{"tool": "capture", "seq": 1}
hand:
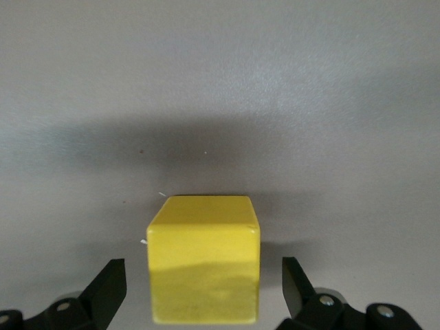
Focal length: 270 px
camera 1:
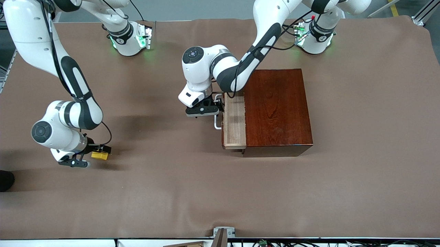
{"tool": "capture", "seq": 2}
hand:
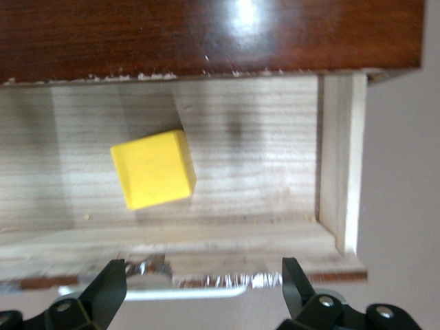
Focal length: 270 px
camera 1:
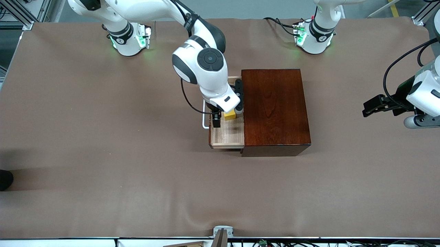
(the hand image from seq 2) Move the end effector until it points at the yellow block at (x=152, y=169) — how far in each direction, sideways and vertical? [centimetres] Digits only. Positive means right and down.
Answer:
(-3.9, -5.3)
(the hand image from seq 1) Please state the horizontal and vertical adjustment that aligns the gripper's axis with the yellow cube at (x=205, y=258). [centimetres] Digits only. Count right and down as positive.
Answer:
(0.3, -2.3)
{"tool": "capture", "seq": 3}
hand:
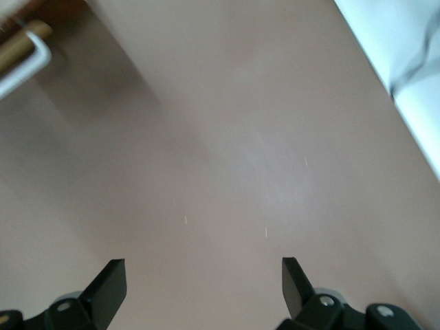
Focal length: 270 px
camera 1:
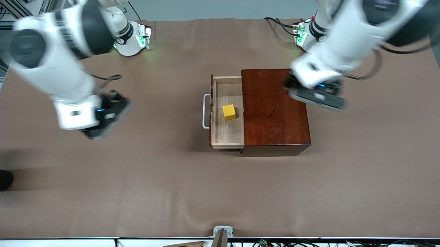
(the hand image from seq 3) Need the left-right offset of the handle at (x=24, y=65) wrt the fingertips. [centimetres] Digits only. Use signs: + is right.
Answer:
-27.5
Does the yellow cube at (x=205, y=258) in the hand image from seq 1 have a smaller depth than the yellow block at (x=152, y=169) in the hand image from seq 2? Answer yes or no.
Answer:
Yes.
